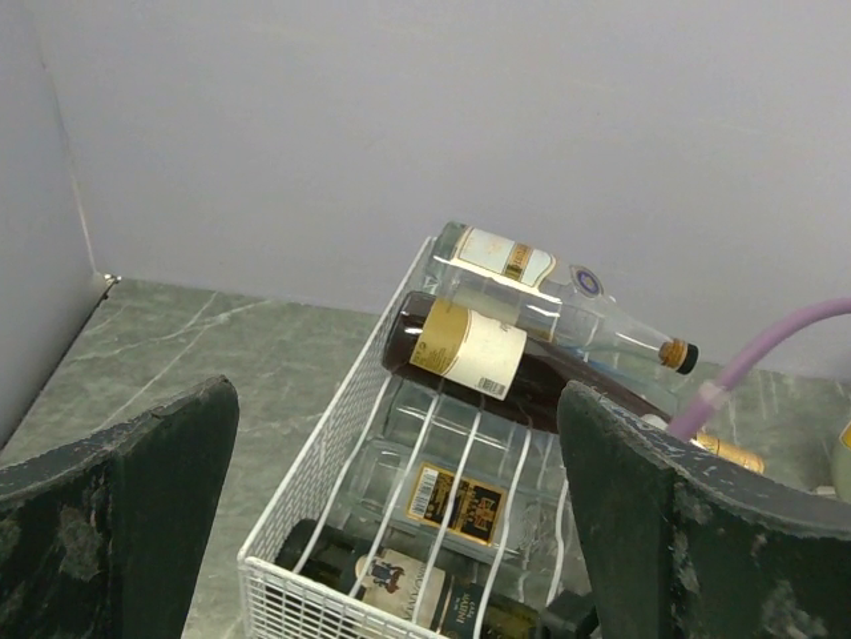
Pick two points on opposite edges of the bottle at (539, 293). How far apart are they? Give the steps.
Physical size ≈ 25.4 cm
Opposite edges: (432, 251), (697, 356)
Size in the image = √((697 − 432)² + (356 − 251)²) = 285 px
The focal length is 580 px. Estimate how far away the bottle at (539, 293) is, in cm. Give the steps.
Depth = focal length × physical size ÷ size in the image = 580 × 25.4 ÷ 285 = 51.7 cm
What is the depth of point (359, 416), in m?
0.54
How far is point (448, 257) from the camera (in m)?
0.51
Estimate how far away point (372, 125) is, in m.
0.57
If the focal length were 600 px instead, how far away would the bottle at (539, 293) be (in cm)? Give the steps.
Depth = focal length × physical size ÷ size in the image = 600 × 25.4 ÷ 285 = 53.5 cm
